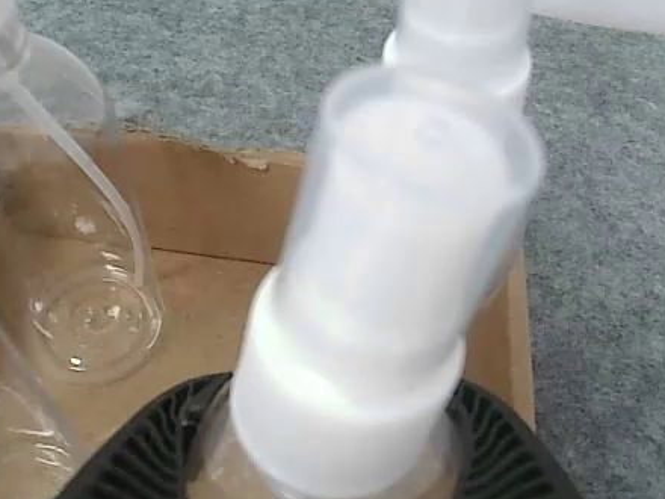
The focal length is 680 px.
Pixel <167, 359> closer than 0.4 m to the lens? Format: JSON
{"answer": true}
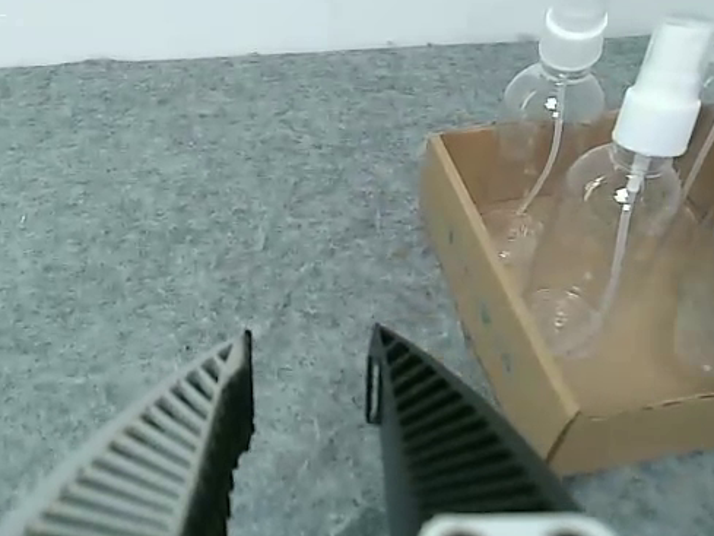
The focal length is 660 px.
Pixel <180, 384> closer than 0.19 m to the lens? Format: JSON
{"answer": true}
